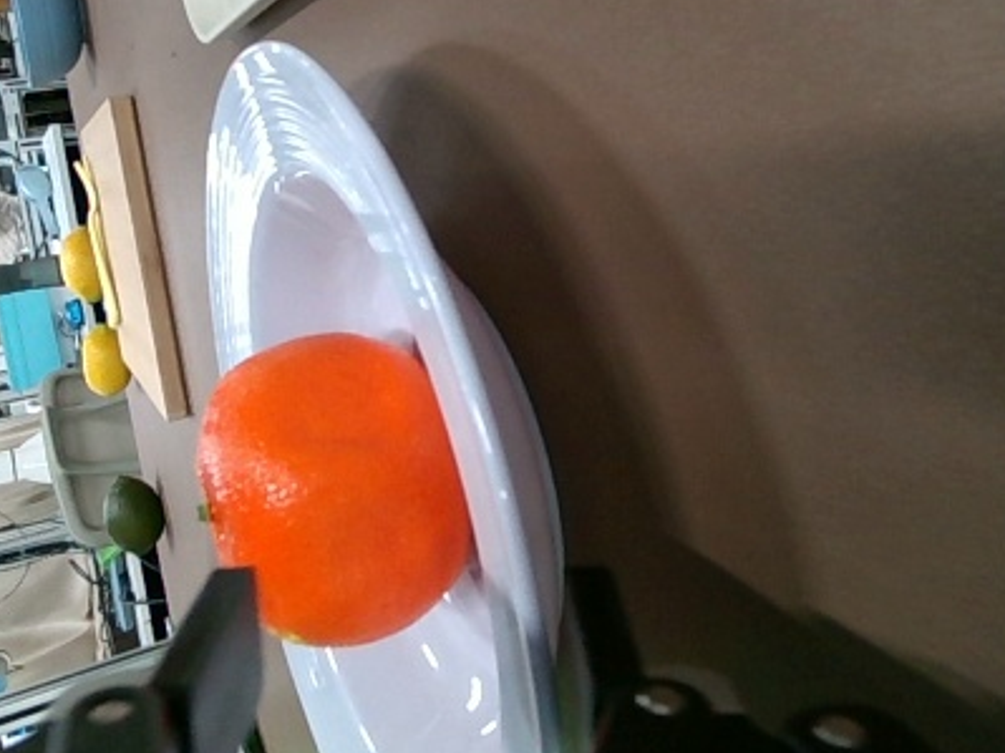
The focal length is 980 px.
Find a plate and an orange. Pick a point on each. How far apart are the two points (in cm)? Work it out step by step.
Plate: at (431, 719), depth ~ 24.7 cm
Orange: at (331, 484), depth ~ 19.7 cm
Difference in the image plane ~ 7.4 cm
Depth difference = 24.7 - 19.7 = 5.0 cm
Distance = sqrt(difference in the image plane**2 + depth difference**2) = sqrt(7.4**2 + 5.0**2) = 8.9 cm
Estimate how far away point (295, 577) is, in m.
0.198
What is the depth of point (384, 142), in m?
0.254
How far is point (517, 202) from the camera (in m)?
0.195
